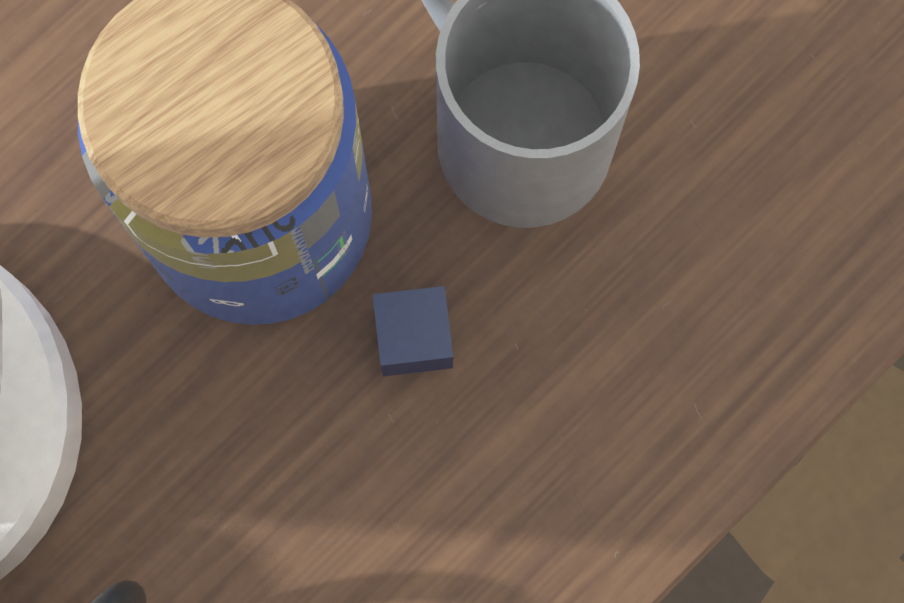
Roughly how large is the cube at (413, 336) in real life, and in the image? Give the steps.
True size ≈ 3.0 cm
Edge pixels: (408, 290), (418, 371)
Size in pixels = √((418 - 408)² + (371 - 290)²) = 82 px
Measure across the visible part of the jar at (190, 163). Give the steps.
True size ≈ 8.3 cm
Edge pixels: (91, 180), (360, 135)
Size in pixels = √((360 - 91)² + (180 - 135)²) = 273 px
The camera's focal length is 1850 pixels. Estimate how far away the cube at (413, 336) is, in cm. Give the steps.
Depth = focal length × true size / size in pixels = 1850 × 3.0 / 82 = 67.7 cm
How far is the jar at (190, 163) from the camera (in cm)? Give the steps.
Depth = focal length × true size / size in pixels = 1850 × 8.3 / 273 = 56.2 cm
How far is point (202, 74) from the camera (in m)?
0.547
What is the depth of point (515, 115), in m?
0.694
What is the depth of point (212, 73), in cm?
54.7
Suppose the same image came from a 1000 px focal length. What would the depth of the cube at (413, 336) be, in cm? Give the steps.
Depth = focal length × true size / size in pixels = 1000 × 3.0 / 82 = 36.6 cm
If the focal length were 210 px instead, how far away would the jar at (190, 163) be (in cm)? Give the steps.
Depth = focal length × true size / size in pixels = 210 × 8.3 / 273 = 6.4 cm
